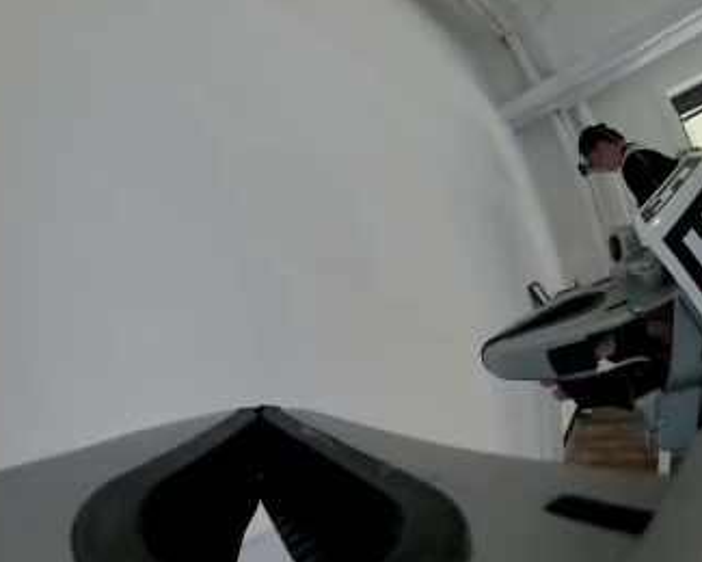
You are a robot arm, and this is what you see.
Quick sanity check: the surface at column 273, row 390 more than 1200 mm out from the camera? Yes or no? no
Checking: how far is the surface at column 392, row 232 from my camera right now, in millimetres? The camera is 856 mm from the surface at column 392, row 232.
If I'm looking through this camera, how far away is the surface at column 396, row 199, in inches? I'd say 35.7 in.
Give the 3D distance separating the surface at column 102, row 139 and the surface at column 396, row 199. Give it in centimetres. The distance is about 73.0 cm.
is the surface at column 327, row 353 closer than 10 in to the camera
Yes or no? no
